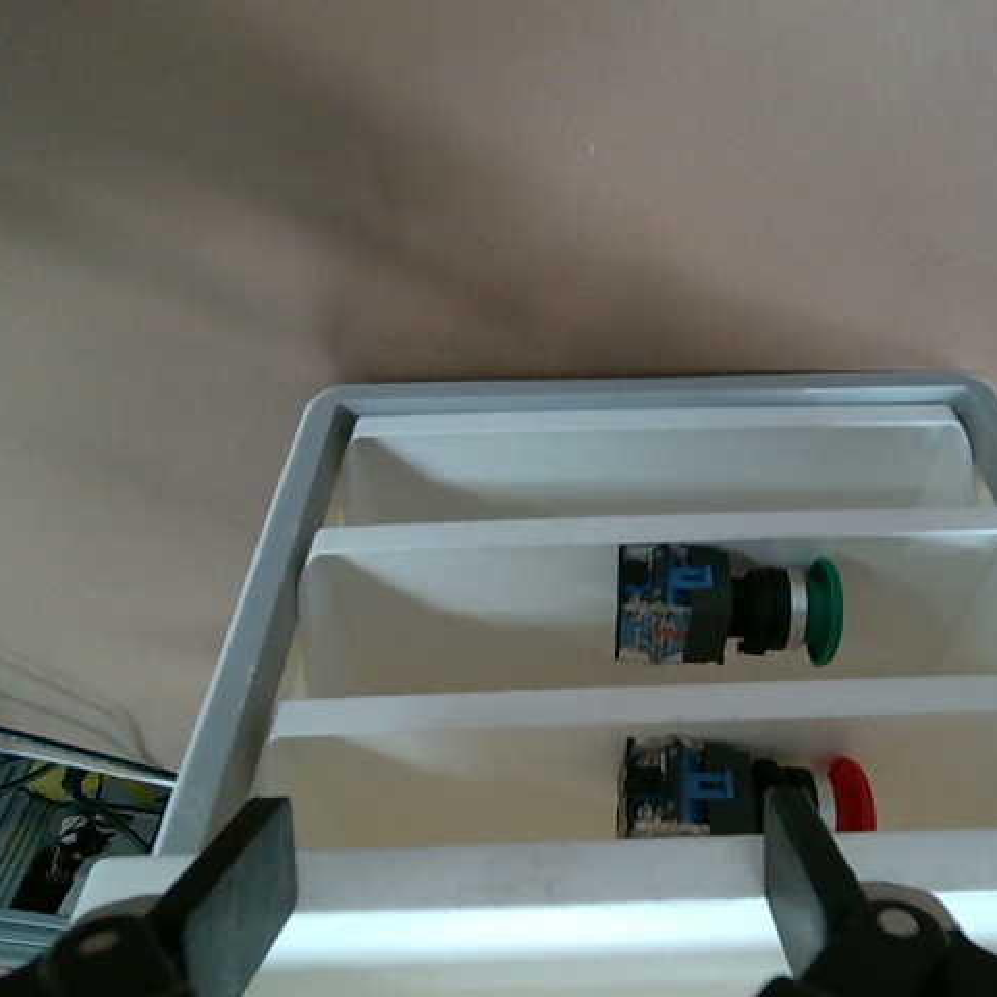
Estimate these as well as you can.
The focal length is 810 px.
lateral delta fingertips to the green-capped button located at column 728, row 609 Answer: Around 5.9 cm to the right.
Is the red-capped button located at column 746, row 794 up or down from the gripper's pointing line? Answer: Go down.
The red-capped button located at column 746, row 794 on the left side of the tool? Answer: No
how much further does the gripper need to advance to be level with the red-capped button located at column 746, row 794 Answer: Roughly 7.8 cm.
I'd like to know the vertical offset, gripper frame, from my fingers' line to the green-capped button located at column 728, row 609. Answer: Should be 1.8 cm up.
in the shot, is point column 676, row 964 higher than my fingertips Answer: No.
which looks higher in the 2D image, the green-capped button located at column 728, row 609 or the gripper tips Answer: The green-capped button located at column 728, row 609 is higher in the 2D image.
